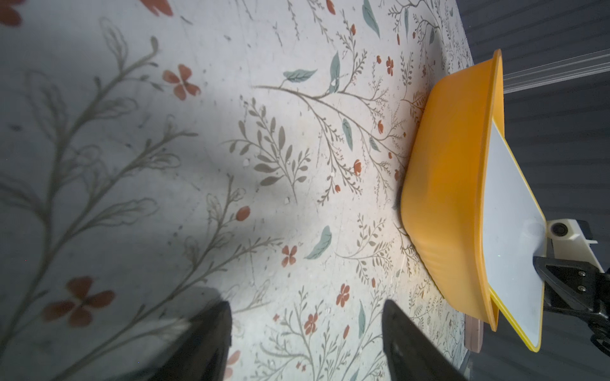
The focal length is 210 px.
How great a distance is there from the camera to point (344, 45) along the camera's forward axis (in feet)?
0.507

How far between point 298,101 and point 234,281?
0.096 m

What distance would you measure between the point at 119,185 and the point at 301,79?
0.100 meters

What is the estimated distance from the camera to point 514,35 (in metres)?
0.489

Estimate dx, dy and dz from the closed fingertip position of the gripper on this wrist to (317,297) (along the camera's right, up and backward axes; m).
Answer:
(0.008, -0.016, -0.046)

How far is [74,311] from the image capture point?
6.3 cm

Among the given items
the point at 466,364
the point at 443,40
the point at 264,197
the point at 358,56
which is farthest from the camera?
the point at 466,364

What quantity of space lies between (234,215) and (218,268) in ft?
0.074

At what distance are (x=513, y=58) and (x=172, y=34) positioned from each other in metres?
0.804

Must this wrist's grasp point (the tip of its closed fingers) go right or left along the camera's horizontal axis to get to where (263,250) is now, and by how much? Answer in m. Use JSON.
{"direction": "left", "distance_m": 0.021}

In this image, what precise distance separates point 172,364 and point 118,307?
2.7cm

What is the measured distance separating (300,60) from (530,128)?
0.796 m

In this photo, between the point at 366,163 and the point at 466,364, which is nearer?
the point at 366,163

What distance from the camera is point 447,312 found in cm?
41.4

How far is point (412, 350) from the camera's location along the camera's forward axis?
6.8 cm

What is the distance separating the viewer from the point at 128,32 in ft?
0.230

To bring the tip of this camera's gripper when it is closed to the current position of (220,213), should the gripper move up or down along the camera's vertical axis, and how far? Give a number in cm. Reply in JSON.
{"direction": "up", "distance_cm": 4.1}

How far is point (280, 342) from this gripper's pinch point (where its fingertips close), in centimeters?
4.1

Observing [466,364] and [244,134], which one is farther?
[466,364]

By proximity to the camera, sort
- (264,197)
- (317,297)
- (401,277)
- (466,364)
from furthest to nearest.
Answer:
1. (466,364)
2. (401,277)
3. (317,297)
4. (264,197)

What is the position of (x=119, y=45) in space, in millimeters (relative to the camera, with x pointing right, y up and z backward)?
(-60, 44, -69)

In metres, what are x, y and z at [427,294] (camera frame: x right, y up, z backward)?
(0.180, -0.143, -0.314)

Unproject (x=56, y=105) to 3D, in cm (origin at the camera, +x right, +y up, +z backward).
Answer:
(-7.0, 2.2, -6.0)

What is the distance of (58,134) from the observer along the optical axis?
60 millimetres

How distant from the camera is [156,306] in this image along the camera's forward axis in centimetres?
7.8

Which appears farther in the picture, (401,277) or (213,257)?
(401,277)

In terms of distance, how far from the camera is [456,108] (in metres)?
0.213
